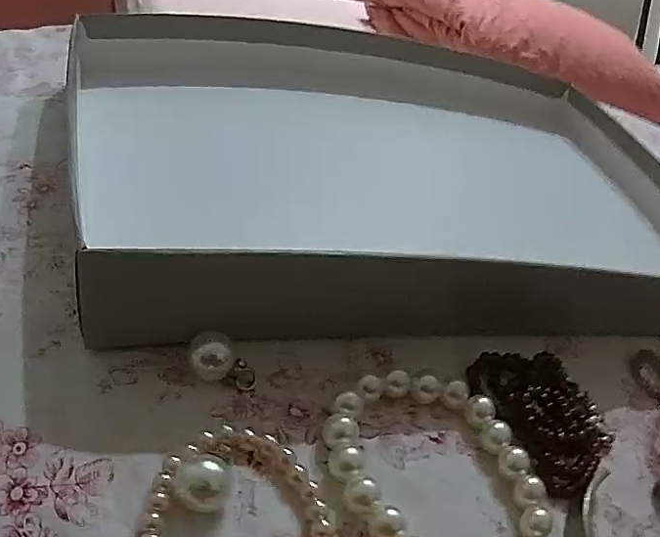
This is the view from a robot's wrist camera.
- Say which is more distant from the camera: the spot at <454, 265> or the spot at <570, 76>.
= spot at <570, 76>
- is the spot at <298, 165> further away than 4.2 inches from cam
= yes
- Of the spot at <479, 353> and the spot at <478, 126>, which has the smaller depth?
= spot at <479, 353>
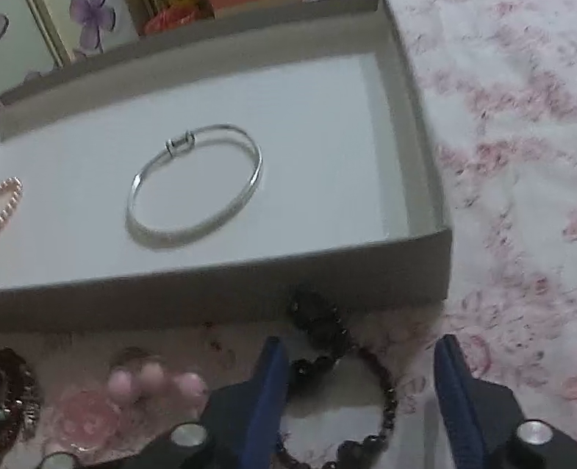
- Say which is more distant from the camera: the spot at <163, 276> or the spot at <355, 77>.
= spot at <355, 77>
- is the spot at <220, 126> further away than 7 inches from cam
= yes
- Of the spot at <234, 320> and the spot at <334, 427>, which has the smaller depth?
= spot at <334, 427>
